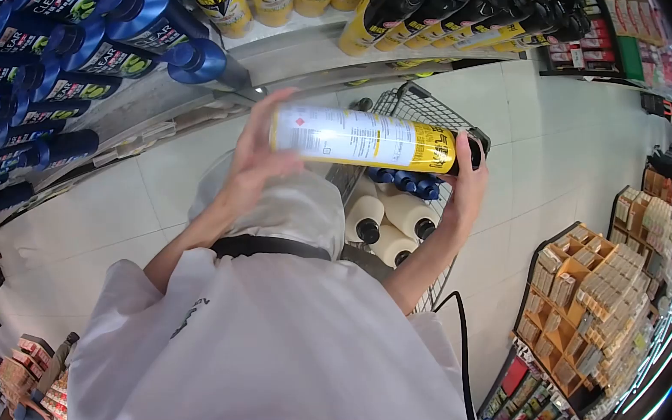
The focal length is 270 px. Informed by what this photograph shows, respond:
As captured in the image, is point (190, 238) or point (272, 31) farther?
point (272, 31)

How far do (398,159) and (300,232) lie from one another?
188 millimetres

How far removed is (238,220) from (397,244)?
1.734 ft

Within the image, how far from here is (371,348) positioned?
9.36 inches

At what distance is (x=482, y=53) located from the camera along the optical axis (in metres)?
0.510

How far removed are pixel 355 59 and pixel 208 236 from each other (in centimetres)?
43.9

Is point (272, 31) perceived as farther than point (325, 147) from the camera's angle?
Yes

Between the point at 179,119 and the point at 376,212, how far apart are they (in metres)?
0.729

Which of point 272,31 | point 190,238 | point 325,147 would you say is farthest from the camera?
point 272,31

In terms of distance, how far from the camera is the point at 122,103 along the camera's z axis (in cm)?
40.6

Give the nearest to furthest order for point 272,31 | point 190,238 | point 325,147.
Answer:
point 325,147
point 190,238
point 272,31

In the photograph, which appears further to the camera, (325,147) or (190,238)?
(190,238)

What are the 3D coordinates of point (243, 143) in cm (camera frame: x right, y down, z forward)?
(-10.4, -7.6, 27.9)

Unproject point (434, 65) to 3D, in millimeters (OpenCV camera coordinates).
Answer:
(385, -540, 840)

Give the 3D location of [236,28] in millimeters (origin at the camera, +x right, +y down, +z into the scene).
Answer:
(-156, -304, 340)

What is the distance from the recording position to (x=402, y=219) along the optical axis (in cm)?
78.0

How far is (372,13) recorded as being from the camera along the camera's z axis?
28.3 centimetres

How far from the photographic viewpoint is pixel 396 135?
0.291 metres

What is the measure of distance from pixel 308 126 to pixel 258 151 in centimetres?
6.8

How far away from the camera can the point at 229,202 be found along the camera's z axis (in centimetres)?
29.4

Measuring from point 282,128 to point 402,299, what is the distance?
0.323 metres

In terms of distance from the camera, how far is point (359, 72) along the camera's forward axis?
0.846m

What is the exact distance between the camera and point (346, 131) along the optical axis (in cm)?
27.7
